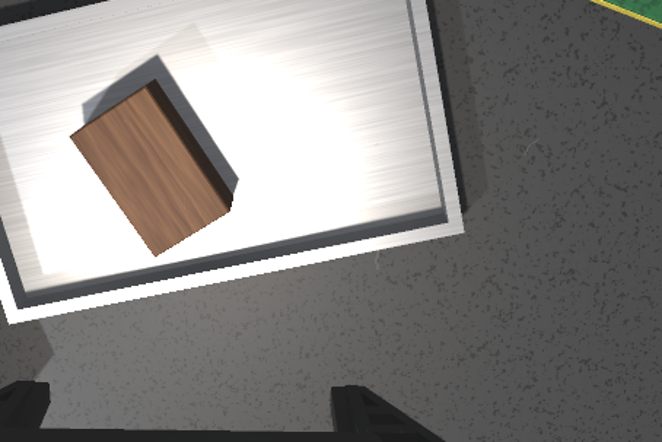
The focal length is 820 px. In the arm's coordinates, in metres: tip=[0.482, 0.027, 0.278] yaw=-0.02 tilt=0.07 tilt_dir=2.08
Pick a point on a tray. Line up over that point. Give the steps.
Tray: at (255, 94)
Spot straight below the gripper: (253, 124)
Offset right in the picture ~ 0.001 m
Offset up in the picture ~ 0.014 m
Picture right, in the arm's axes = (cos(yaw), sin(yaw)) = (cos(-0.02), sin(-0.02)) = (1.000, -0.020)
Picture up, in the arm's axes = (-sin(yaw), cos(yaw)) = (0.020, 1.000)
Move = offset right * picture right + offset up * picture up = 0.001 * (1.000, -0.020) + 0.014 * (0.020, 1.000) = (0.001, 0.014) m
Target = tip + move = (0.482, 0.027) + (0.001, 0.014) = (0.483, 0.041) m
Distance to move = sqrt(0.001**2 + 0.014**2) = 0.014 m
Lined up before moving (within 0.02 m)? 0.014 < 0.02, so yes
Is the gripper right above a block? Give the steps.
Block: at (153, 168)
Spot straight below the gripper: (253, 124)
Offset right in the picture ~ -0.042 m
Offset up in the picture ~ -0.016 m
Picture right, in the arm's axes = (cos(yaw), sin(yaw)) = (cos(-0.02), sin(-0.02)) = (1.000, -0.020)
Picture up, in the arm's axes = (-sin(yaw), cos(yaw)) = (0.020, 1.000)
Move = offset right * picture right + offset up * picture up = -0.042 * (1.000, -0.020) + (-0.016) * (0.020, 1.000) = (-0.042, -0.015) m
Target = tip + move = (0.482, 0.027) + (-0.042, -0.015) = (0.440, 0.012) m
Distance to move = sqrt((-0.042)**2 + (-0.015)**2) = 0.045 m
Lined up (within 0.02 m)? 0.045 >= 0.02, so no
